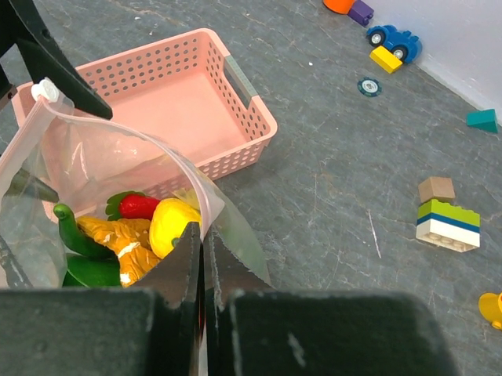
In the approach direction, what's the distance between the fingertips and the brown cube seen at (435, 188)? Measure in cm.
21.4 centimeters
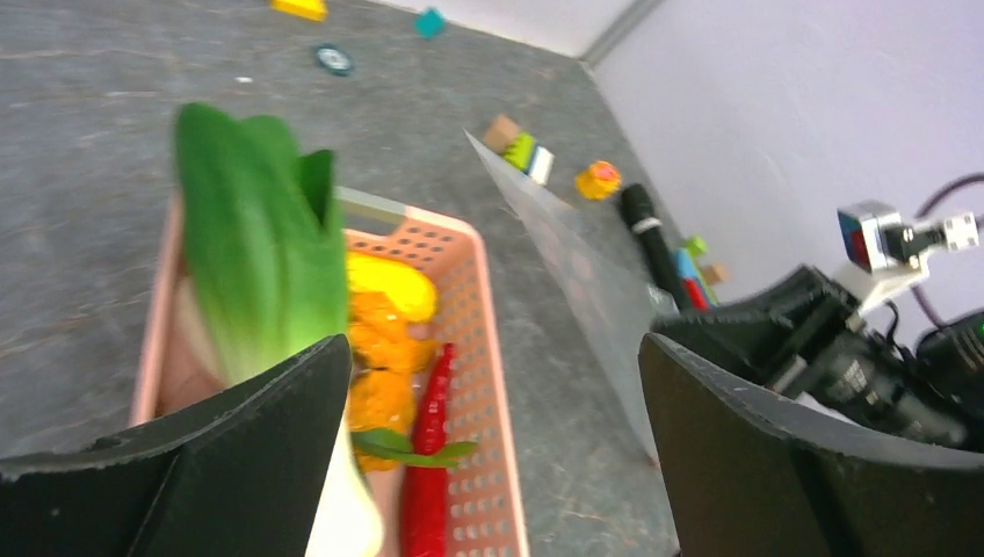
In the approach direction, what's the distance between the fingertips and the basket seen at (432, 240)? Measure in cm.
19.7 centimeters
